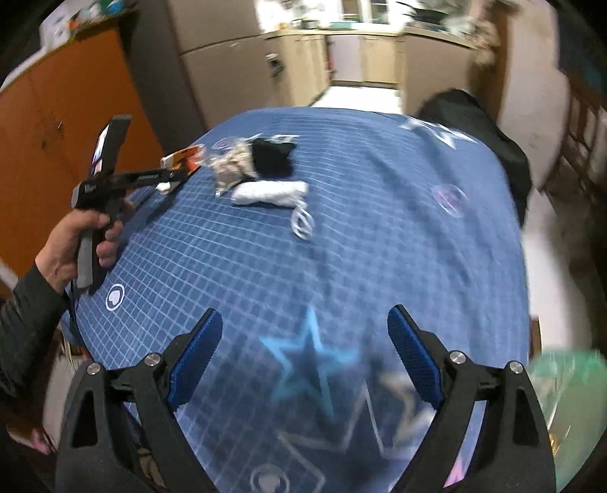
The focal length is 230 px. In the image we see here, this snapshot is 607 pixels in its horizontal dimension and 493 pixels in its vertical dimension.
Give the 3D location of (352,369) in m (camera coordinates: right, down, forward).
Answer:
(0.031, 0.079, 0.139)

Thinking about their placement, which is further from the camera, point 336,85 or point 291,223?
point 336,85

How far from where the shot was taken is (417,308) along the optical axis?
0.16m

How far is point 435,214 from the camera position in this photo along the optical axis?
205 millimetres

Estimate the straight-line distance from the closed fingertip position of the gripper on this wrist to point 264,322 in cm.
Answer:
5.4

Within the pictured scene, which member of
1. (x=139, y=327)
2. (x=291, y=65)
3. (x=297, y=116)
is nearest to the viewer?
(x=139, y=327)

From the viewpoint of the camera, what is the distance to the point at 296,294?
178mm

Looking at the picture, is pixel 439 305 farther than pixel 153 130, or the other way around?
pixel 153 130

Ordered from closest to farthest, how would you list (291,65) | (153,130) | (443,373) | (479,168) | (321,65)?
(443,373), (479,168), (153,130), (291,65), (321,65)

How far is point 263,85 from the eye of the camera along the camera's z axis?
39.86 inches

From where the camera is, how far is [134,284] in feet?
0.70

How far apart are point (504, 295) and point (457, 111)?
119.1 cm

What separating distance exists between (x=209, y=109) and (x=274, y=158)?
76.7 cm

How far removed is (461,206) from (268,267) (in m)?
0.21

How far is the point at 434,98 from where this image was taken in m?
0.97

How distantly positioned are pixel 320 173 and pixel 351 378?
0.22 meters

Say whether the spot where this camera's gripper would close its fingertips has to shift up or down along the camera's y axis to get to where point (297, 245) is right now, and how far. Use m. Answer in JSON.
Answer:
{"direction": "up", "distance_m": 0.042}

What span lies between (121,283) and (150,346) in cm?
10.8

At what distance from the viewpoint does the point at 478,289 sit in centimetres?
15.3

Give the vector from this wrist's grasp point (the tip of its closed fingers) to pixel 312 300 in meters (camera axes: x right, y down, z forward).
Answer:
(0.003, 0.001, 0.044)

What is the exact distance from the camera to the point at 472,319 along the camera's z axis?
0.14 metres

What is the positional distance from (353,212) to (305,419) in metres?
0.18

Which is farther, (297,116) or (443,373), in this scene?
(297,116)

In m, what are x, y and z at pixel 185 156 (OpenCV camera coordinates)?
(-0.183, -0.143, 0.298)

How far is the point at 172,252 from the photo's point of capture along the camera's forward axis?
22.7 cm

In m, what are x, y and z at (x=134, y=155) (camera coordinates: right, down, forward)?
(-0.711, -0.397, 0.707)

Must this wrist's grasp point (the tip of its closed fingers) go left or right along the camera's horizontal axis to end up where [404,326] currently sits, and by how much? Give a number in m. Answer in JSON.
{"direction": "right", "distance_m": 0.042}
